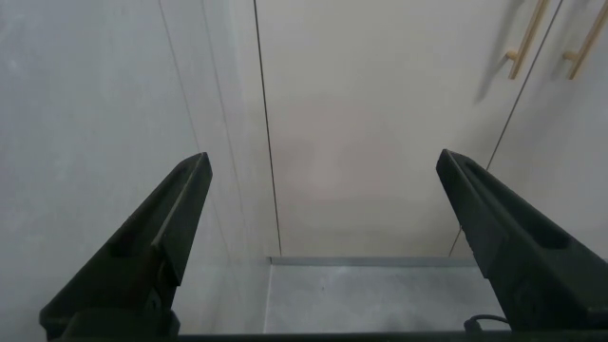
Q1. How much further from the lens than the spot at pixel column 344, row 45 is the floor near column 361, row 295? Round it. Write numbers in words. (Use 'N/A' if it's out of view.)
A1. fourteen inches

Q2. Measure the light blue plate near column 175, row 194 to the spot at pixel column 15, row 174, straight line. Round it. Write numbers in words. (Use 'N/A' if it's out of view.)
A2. N/A

